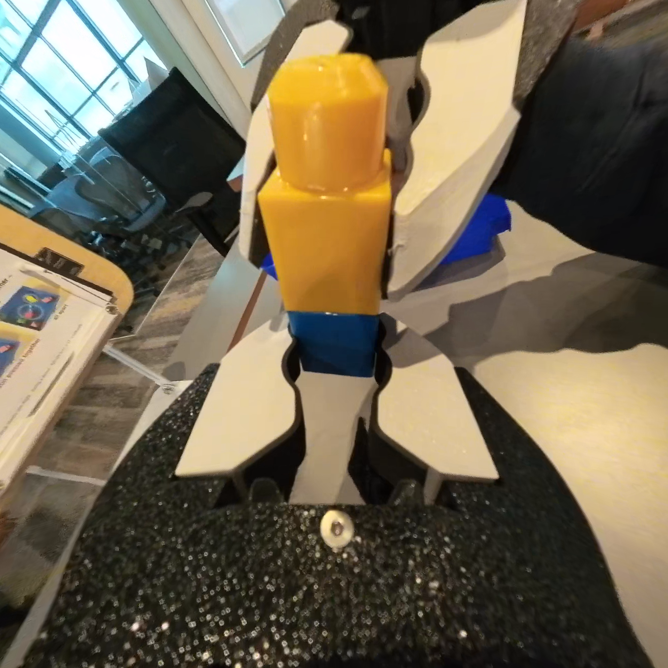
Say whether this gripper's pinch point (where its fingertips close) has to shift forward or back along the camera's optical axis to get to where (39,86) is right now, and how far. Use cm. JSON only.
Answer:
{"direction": "forward", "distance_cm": 365.8}

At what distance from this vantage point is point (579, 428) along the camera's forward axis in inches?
8.29

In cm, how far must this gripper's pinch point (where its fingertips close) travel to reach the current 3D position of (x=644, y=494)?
22.8

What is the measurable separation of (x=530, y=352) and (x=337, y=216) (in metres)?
0.263

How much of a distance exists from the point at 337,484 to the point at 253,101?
28.5 cm

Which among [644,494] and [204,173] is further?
[204,173]

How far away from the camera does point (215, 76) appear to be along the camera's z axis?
3.229 meters

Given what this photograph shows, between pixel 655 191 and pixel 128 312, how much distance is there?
3.289m

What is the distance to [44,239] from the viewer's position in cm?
32.9

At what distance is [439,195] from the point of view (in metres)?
0.070

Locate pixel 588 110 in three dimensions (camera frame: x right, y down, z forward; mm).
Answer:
(132, -116, 145)

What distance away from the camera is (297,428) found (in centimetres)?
7.2

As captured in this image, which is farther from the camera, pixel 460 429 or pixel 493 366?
pixel 493 366

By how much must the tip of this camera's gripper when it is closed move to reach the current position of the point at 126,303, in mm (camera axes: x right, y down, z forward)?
(-274, -31, 225)

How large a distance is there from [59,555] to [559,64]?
7.262ft

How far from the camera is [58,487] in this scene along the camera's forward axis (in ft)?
5.432

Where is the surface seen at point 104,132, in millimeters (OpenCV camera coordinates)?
(-846, -742, 1033)

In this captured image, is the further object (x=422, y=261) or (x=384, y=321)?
(x=384, y=321)

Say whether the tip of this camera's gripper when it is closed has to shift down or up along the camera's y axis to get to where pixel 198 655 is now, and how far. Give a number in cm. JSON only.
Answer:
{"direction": "down", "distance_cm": 5.2}

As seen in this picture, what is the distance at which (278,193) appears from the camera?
6.6 centimetres

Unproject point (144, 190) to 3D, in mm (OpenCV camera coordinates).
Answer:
(-1997, -1513, 2954)

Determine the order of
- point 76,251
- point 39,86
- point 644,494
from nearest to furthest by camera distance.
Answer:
1. point 644,494
2. point 76,251
3. point 39,86

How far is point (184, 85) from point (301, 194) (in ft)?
5.329

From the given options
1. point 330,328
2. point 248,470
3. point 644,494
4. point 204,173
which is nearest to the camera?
point 248,470

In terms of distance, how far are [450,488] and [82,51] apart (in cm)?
576.7

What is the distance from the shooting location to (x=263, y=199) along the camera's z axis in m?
0.067

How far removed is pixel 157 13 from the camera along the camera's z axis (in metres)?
2.827
